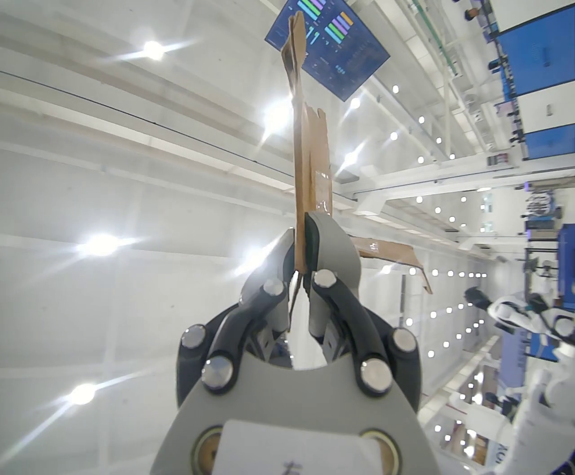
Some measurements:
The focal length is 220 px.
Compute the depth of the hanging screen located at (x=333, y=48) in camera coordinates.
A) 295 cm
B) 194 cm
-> A
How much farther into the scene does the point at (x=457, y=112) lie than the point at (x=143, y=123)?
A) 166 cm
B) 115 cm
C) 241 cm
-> C
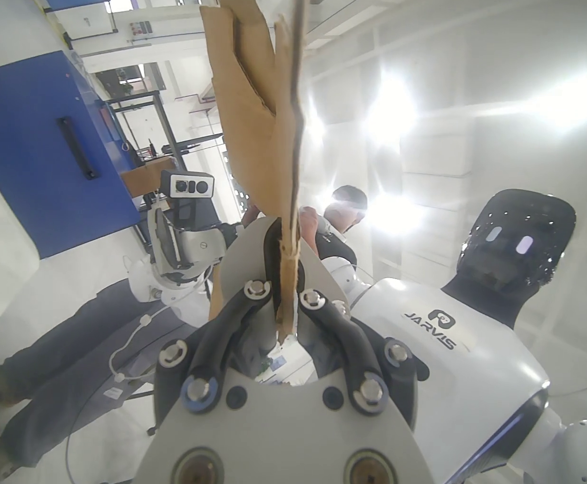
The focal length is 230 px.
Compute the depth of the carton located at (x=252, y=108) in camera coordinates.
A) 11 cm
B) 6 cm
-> A
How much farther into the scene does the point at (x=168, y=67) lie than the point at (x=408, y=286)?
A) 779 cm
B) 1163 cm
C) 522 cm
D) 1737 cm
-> C
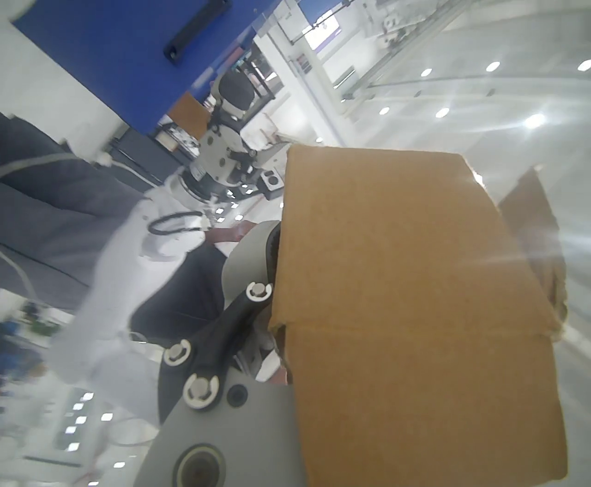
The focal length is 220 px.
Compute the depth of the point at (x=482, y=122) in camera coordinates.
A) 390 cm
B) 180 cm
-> A
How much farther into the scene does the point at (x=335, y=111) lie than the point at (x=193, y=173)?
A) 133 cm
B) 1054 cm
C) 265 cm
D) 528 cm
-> D
